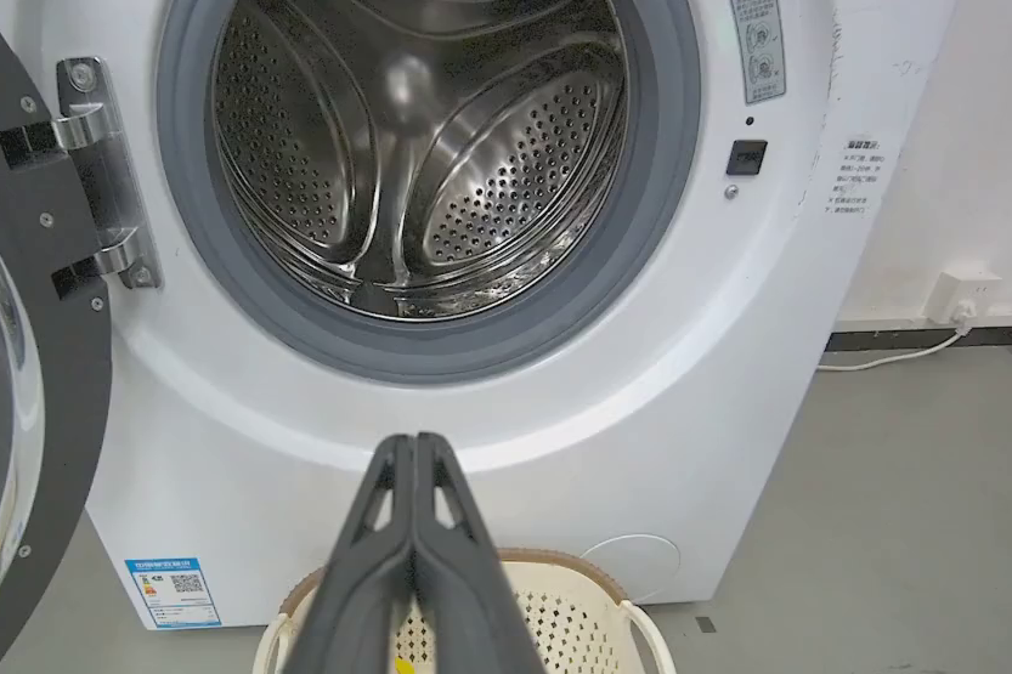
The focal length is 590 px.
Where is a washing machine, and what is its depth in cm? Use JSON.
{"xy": [107, 248], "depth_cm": 36.7}
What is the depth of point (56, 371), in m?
0.340
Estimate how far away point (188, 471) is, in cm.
48.8
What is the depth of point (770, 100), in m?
0.357
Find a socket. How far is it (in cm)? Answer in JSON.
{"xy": [965, 282], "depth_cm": 97.7}
